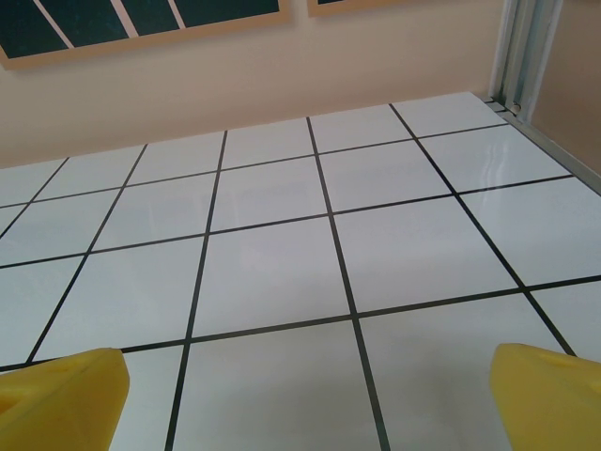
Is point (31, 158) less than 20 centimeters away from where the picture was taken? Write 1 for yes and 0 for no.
0

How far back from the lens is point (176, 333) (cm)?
approx. 22.6 centimeters

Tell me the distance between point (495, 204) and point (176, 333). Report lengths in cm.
approx. 24.2 centimeters

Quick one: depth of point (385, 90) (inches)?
approx. 17.8 inches

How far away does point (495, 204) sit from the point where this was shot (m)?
approx. 0.276 meters

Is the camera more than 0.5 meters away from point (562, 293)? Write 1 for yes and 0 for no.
0

